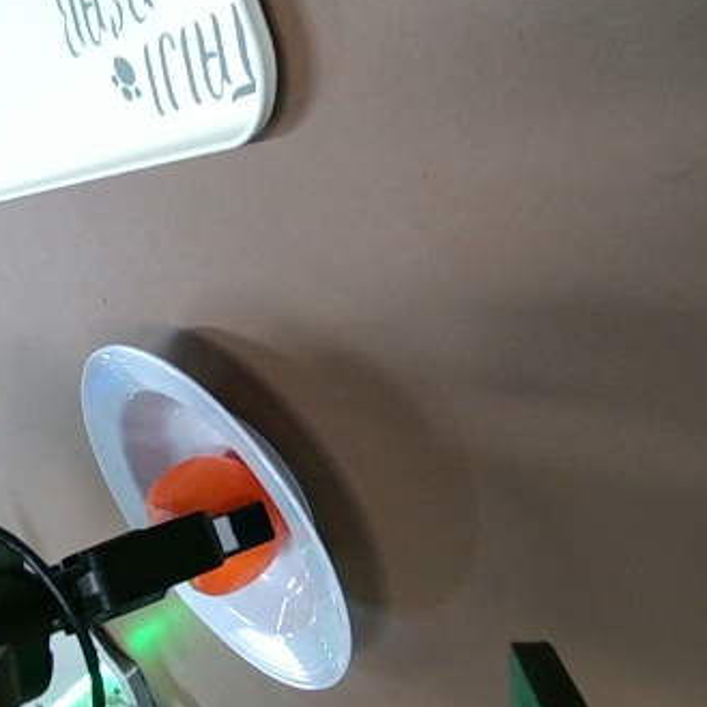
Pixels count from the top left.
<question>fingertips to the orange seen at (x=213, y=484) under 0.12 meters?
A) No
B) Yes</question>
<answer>A) No</answer>
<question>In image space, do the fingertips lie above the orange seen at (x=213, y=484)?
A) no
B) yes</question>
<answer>A) no</answer>
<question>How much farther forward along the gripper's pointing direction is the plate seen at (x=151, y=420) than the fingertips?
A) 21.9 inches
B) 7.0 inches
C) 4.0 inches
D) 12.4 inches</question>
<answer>D) 12.4 inches</answer>
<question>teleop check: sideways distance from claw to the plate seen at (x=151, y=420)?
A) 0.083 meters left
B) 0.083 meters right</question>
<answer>A) 0.083 meters left</answer>
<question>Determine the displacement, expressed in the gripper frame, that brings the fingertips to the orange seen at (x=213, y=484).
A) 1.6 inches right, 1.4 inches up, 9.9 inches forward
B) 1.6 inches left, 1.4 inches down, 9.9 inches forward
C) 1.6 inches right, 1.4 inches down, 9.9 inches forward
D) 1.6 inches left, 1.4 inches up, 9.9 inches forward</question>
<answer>B) 1.6 inches left, 1.4 inches down, 9.9 inches forward</answer>
